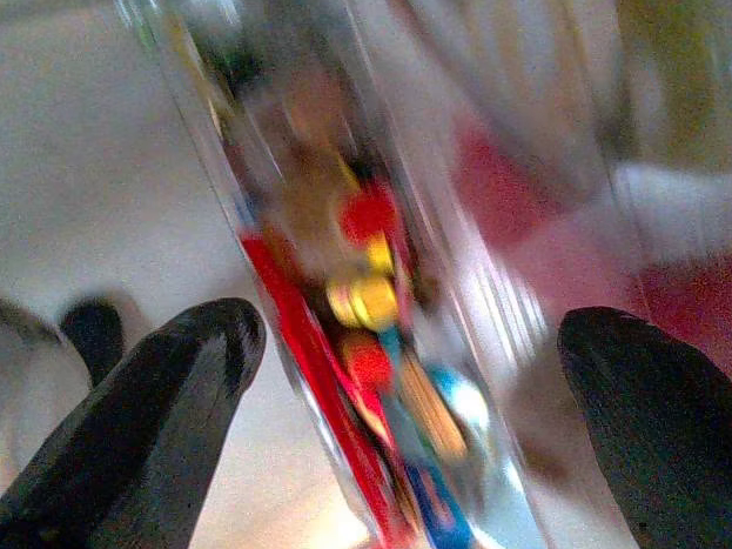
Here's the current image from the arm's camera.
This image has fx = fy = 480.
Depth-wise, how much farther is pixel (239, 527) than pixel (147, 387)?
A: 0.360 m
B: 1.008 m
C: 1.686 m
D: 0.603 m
D: 0.603 m

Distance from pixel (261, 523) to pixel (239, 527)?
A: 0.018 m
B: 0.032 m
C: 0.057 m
B: 0.032 m

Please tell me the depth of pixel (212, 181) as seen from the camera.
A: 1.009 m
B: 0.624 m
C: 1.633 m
B: 0.624 m

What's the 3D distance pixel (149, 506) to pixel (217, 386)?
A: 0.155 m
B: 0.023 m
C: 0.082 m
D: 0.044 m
B: 0.023 m

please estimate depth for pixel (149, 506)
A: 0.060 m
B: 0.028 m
A: 0.060 m

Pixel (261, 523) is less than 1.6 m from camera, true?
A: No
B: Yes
B: Yes

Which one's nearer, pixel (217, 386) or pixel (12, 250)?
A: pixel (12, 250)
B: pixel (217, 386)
B: pixel (217, 386)

